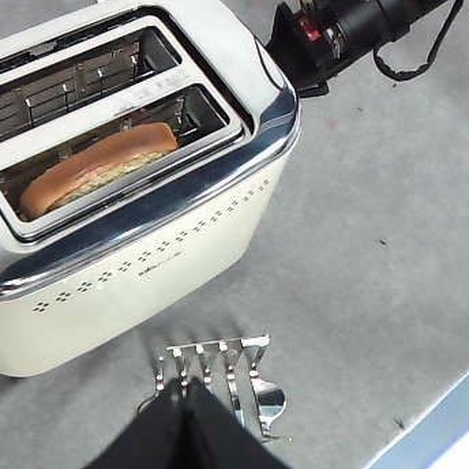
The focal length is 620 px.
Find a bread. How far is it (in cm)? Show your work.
Pixel: (124, 152)
Edge pixels: (20, 203), (169, 129)
Span in pixels = sqrt((169 - 20)**2 + (203 - 129)**2) = 166 px
True span ~ 9.9 cm
Depth = focal length * true span / span in pixels = 620 * 9.9 / 166 = 37.0 cm
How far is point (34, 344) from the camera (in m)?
0.398
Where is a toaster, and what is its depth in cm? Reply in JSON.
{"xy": [36, 291], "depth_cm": 32.3}
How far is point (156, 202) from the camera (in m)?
0.340
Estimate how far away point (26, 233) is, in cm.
32.1
